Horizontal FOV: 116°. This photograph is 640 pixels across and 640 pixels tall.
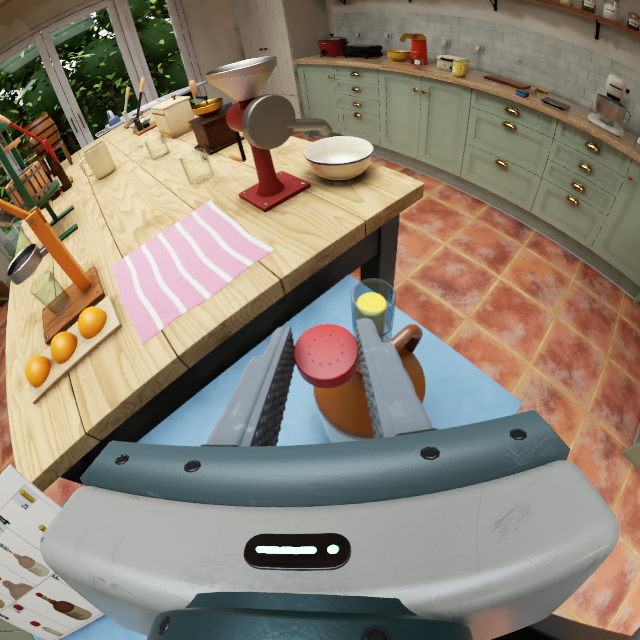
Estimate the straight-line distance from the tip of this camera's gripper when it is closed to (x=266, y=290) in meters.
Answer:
0.350

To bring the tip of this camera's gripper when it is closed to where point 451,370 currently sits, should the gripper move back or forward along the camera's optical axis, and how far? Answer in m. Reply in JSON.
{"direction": "forward", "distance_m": 0.317}

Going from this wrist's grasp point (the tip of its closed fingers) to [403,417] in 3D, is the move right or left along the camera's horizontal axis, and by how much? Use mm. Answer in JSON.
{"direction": "right", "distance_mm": 24}

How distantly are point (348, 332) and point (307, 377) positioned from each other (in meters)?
0.040

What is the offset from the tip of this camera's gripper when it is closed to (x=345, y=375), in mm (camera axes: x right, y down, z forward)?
(12, 21, -15)

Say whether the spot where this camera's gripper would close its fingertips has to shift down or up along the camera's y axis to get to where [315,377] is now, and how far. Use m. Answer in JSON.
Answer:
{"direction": "down", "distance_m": 0.022}

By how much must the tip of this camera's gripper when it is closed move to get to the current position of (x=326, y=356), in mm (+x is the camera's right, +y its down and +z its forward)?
(1, 10, -9)

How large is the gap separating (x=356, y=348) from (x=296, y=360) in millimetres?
39

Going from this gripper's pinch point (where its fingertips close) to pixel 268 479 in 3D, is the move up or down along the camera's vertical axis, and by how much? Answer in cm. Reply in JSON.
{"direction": "down", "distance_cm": 2.3}

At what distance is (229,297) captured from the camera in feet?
1.756

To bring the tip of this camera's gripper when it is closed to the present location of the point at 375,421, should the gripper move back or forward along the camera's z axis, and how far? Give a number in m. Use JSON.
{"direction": "back", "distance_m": 0.094}

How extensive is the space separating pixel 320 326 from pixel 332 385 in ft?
0.134

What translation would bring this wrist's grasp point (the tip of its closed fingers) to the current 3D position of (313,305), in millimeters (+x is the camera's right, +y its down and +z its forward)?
(-17, -43, 437)

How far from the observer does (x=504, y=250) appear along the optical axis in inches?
69.73

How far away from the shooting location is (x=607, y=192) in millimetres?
1201

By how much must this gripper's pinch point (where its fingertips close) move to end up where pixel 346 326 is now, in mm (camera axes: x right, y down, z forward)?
(47, -1, 398)

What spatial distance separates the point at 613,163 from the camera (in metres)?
1.069

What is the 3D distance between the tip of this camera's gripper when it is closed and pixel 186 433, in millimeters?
431

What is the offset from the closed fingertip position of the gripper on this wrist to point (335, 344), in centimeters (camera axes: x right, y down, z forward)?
(0.7, 0.3, -0.5)

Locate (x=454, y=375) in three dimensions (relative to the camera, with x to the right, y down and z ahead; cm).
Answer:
(23.7, 9.8, 51.8)
